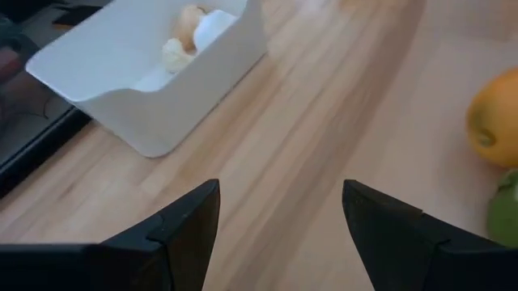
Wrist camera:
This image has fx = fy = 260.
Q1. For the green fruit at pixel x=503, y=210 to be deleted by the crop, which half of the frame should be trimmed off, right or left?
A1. right

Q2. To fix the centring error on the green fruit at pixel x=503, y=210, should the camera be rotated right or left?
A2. right

